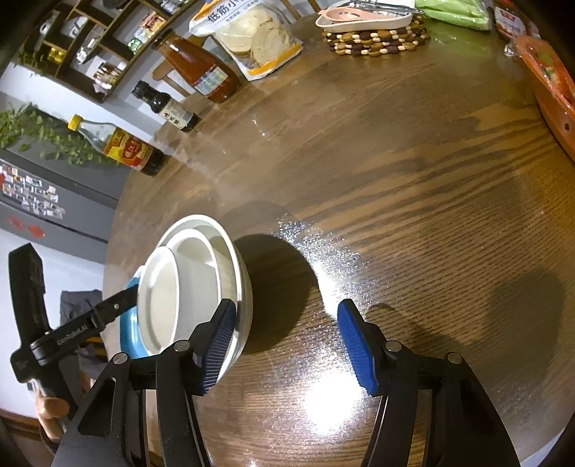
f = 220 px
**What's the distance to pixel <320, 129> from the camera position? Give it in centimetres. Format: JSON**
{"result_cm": 19.4}

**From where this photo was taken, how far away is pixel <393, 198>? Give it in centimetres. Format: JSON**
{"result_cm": 14.2}

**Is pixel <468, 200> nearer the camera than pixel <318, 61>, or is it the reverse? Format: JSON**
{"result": "pixel <468, 200>"}

